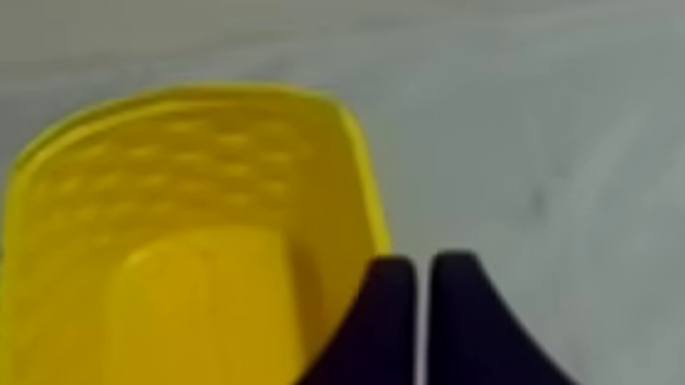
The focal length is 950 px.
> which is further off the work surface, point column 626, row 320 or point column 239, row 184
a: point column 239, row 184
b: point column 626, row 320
a
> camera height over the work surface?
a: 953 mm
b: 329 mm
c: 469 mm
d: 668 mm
c
